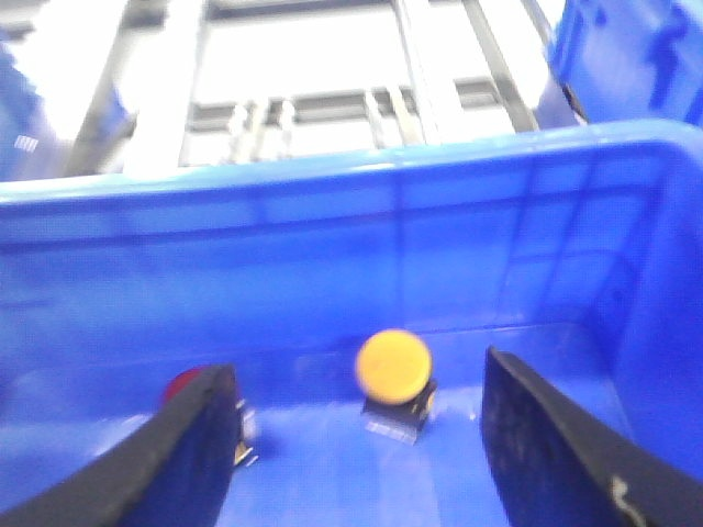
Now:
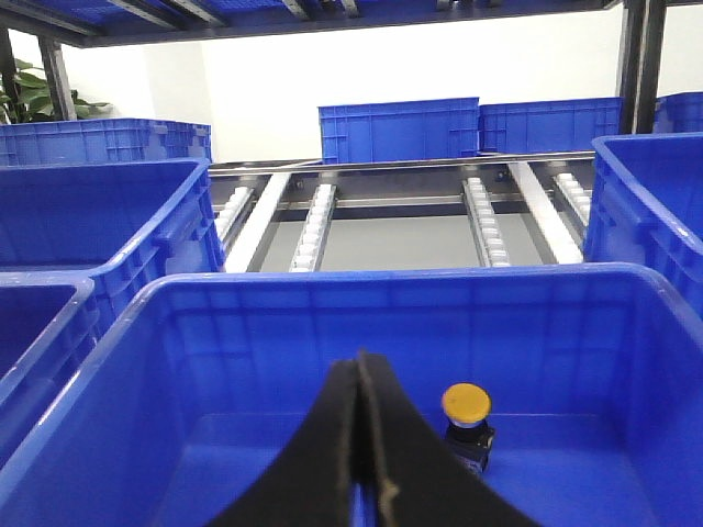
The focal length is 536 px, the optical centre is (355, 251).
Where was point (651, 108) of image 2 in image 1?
out of view
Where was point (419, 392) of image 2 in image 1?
[328, 322]
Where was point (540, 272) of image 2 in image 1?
[515, 154]
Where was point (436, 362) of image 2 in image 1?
[350, 287]
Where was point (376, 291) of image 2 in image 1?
[234, 203]
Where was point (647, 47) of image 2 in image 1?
out of view
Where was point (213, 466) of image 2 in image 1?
[37, 459]
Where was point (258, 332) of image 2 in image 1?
[52, 275]
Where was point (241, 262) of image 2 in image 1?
[68, 113]
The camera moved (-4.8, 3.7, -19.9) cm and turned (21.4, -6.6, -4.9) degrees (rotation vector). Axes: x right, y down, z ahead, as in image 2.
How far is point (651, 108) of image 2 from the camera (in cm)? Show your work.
Match in image 1: out of view, so can't triangulate
Depth ≈ 170.1 cm
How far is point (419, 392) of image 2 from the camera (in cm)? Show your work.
Match in image 1: (328, 322)
Lens distortion: small
With the camera's turn undone = (328, 322) rotated by (-21.4, 6.6, 4.9) degrees = (375, 547)
Parallax in y = 547 - 392 = 155 px
Pixels from centre = 547 - 251 = 296 px
Depth = (focal length * move down - pixels from centre * move ahead) / parallax = (536 * 3.7 - 296 * (-19.9)) / 155 = (1983.2 - (-5890.4)) / 155 = 7873.6 / 155 = 50.8 cm
